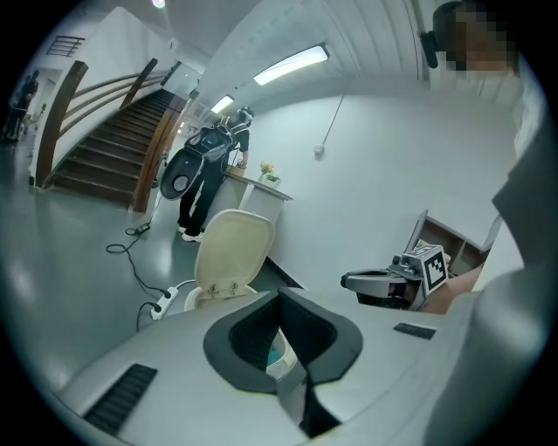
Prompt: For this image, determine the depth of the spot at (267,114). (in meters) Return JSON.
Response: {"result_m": 2.00}

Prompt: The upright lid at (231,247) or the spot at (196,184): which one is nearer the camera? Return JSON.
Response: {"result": "upright lid at (231,247)"}

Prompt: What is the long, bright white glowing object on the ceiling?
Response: A fluorescent light fixture.

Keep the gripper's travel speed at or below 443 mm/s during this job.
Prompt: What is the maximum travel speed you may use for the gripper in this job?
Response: The maximum gripper travel speed is 443 mm/s.

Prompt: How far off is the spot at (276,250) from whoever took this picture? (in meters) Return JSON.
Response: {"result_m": 1.43}

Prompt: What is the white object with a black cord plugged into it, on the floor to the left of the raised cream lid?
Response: A power strip.

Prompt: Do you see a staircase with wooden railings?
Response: Yes, there is.

